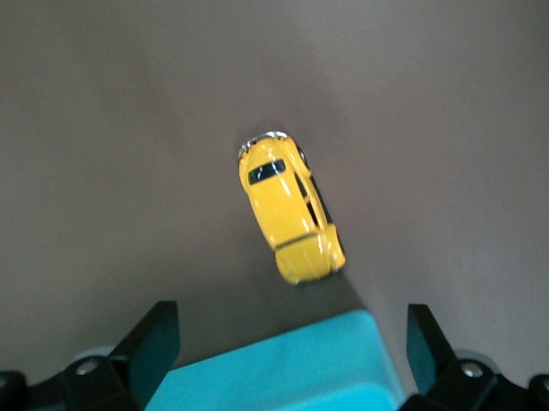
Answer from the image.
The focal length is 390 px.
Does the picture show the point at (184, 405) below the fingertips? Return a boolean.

true

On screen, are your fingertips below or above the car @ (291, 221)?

below

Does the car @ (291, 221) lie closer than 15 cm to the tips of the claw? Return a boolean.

true

